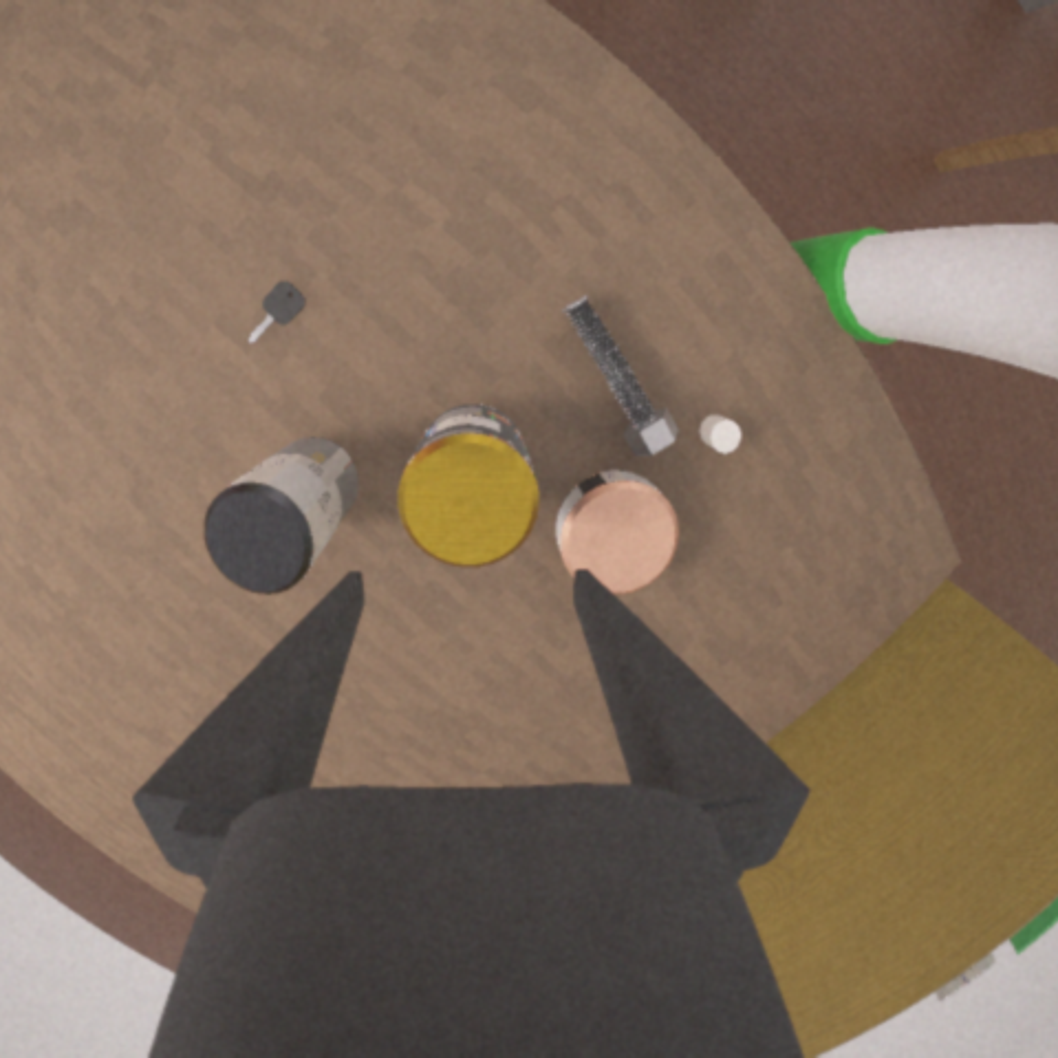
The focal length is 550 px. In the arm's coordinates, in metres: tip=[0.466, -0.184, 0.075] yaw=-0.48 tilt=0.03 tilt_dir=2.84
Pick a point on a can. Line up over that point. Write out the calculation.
Can: pixel (470, 488)
Spot straight below the gripper: (475, 478)
Offset right in the image ~ -0.002 m
Offset up in the image ~ -0.005 m
Image right, in the arm's axes = (cos(yaw), sin(yaw)) = (cos(-0.48), sin(-0.48)) = (0.887, -0.462)
Image up, in the arm's axes = (-sin(yaw), cos(yaw)) = (0.462, 0.887)
Move = offset right * image right + offset up * image up = -0.002 * (0.887, -0.462) + (-0.005) * (0.462, 0.887) = (-0.004, -0.004) m
New position = tip + move = (0.466, -0.184) + (-0.004, -0.004) = (0.462, -0.188) m
Length of the move = sqrt((-0.004)**2 + (-0.004)**2) = 0.006 m
Lined up already (within 0.02 m)? 0.006 < 0.02, so yes
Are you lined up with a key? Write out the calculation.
Key: pixel (281, 307)
Spot straight below the gripper: (475, 478)
Offset right in the image ~ -0.135 m
Offset up in the image ~ 0.095 m
Image right, in the arm's axes = (cos(yaw), sin(yaw)) = (cos(-0.48), sin(-0.48)) = (0.887, -0.462)
Image up, in the arm's axes = (-sin(yaw), cos(yaw)) = (0.462, 0.887)
Move = offset right * image right + offset up * image up = -0.135 * (0.887, -0.462) + 0.095 * (0.462, 0.887) = (-0.076, 0.147) m
New position = tip + move = (0.466, -0.184) + (-0.076, 0.147) = (0.390, -0.037) m
Length of the move = sqrt((-0.076)**2 + 0.147**2) = 0.165 m
Lined up (within 0.02 m)? 0.165 >= 0.02, so no
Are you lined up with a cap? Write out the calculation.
Cap: pixel (719, 433)
Spot straight below the gripper: (475, 478)
Offset right in the image ~ 0.168 m
Offset up in the image ~ 0.009 m
Image right, in the arm's axes = (cos(yaw), sin(yaw)) = (cos(-0.48), sin(-0.48)) = (0.887, -0.462)
Image up, in the arm's axes = (-sin(yaw), cos(yaw)) = (0.462, 0.887)
Move = offset right * image right + offset up * image up = 0.168 * (0.887, -0.462) + 0.009 * (0.462, 0.887) = (0.153, -0.070) m
New position = tip + move = (0.466, -0.184) + (0.153, -0.070) = (0.619, -0.254) m
Length of the move = sqrt(0.153**2 + (-0.070)**2) = 0.168 m
Lined up (within 0.02 m)? 0.168 >= 0.02, so no
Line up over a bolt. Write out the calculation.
Bolt: pixel (644, 422)
Spot straight below the gripper: (475, 478)
Offset right in the image ~ 0.112 m
Offset up in the image ~ 0.015 m
Image right, in the arm's axes = (cos(yaw), sin(yaw)) = (cos(-0.48), sin(-0.48)) = (0.887, -0.462)
Image up, in the arm's axes = (-sin(yaw), cos(yaw)) = (0.462, 0.887)
Move = offset right * image right + offset up * image up = 0.112 * (0.887, -0.462) + 0.015 * (0.462, 0.887) = (0.106, -0.038) m
New position = tip + move = (0.466, -0.184) + (0.106, -0.038) = (0.572, -0.222) m
Length of the move = sqrt(0.106**2 + (-0.038)**2) = 0.113 m
Lined up already (within 0.02 m)? 0.113 >= 0.02, so no
